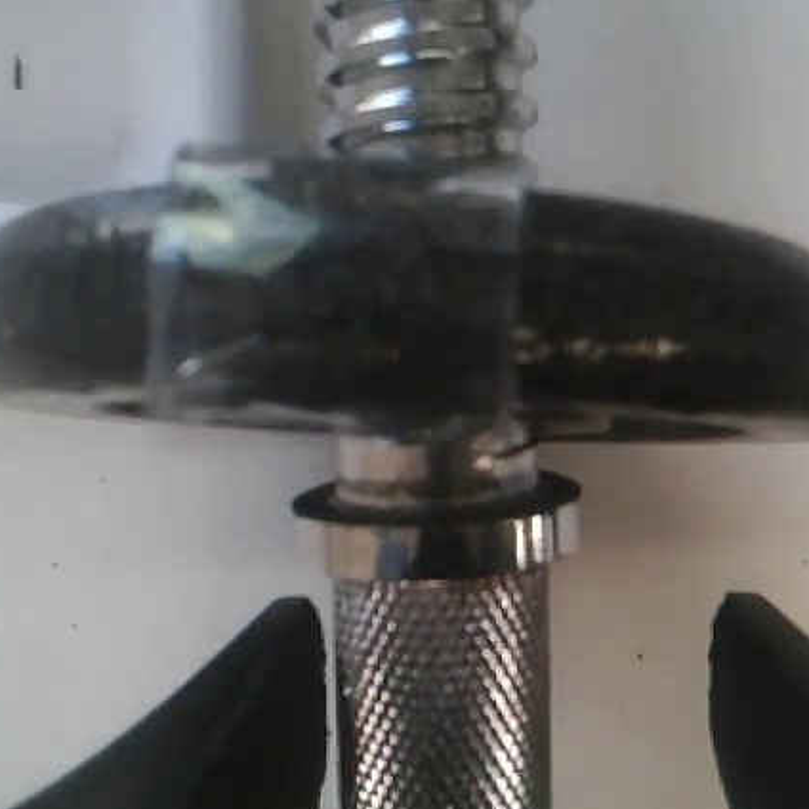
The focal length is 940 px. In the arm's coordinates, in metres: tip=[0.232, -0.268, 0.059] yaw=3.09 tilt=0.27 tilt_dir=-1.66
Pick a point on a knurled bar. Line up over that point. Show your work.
Knurled bar: pixel (441, 743)
Where the gripper would land: (517, 663)
Gap right in the picture ≈ -0.008 m
Gap up in the picture ≈ 0.000 m
Picture right, in the arm's axes = (cos(yaw), sin(yaw)) = (cos(3.09), sin(3.09)) = (-0.999, 0.052)
Picture up, in the arm's axes = (-sin(yaw), cos(yaw)) = (-0.052, -0.999)
Move = gap right · picture right + gap up · picture up = -0.008 · (-0.999, 0.052) + 0.000 · (-0.052, -0.999) = (0.008, 0.000) m
Target = tip + move = (0.232, -0.268) + (0.008, 0.000) = (0.240, -0.268) m
Distance to move = √(0.008² + 0.000²) = 0.008 m
Lined up before moving (within 0.02 m)? 0.008 < 0.02, so yes
